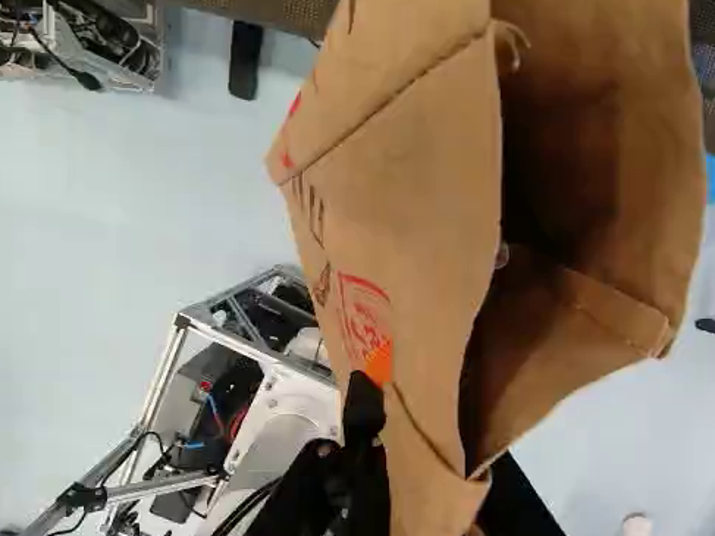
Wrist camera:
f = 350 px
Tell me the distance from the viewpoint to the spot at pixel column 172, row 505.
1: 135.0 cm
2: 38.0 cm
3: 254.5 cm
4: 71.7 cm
4
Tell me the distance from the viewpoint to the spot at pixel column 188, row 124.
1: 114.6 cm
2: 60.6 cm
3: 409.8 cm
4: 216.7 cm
1
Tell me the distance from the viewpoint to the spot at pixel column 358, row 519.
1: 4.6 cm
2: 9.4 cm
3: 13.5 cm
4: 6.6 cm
2
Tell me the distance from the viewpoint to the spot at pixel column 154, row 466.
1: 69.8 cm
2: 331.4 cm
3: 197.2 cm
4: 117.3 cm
1
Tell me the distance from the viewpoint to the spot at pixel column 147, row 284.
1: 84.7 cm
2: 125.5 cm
2
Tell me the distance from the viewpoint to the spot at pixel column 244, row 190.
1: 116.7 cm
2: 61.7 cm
1
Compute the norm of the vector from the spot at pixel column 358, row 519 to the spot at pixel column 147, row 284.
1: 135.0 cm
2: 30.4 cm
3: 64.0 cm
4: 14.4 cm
1
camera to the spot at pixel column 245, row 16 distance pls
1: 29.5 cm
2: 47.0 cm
2
